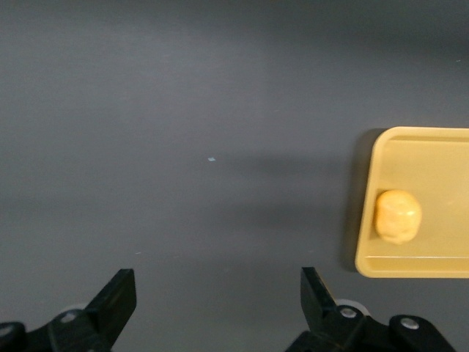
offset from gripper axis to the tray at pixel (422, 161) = Right: 318 millimetres; up: 64 millimetres
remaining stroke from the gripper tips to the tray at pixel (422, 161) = 311 millimetres
